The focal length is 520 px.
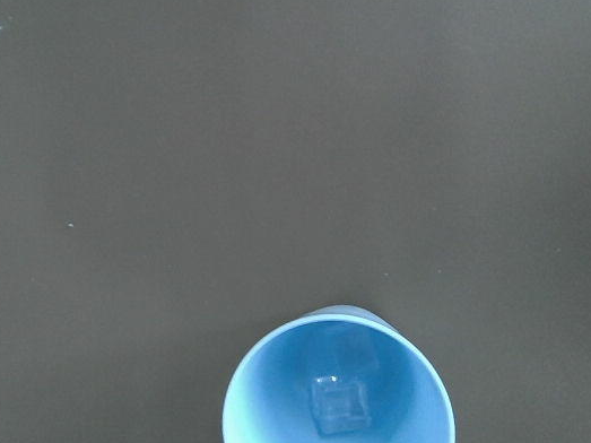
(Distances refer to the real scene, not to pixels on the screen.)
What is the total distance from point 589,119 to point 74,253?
26.3 centimetres

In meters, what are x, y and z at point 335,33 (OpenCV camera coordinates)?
(0.020, -0.093, 0.257)

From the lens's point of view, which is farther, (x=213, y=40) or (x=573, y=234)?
(x=213, y=40)

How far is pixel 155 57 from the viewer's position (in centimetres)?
26.8

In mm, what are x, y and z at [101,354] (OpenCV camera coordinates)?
(-101, 69, 272)

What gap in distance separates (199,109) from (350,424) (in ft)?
0.556

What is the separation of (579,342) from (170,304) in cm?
19.7

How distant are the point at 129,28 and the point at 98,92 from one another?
0.037m

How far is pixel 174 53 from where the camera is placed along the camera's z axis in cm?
26.7

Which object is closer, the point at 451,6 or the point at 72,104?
the point at 451,6

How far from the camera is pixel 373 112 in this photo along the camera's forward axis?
255 mm

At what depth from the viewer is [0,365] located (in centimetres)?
27.9

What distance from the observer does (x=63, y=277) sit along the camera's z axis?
0.275m

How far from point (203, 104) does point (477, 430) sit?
207 millimetres

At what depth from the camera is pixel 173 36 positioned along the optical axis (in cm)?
26.7

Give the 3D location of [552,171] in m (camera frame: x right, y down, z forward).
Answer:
(0.120, -0.024, 0.244)

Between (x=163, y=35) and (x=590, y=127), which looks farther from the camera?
(x=163, y=35)

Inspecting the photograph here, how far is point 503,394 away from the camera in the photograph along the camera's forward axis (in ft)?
0.811

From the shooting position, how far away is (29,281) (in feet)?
0.909

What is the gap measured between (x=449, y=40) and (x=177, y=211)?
158 millimetres

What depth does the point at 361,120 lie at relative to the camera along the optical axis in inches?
10.05
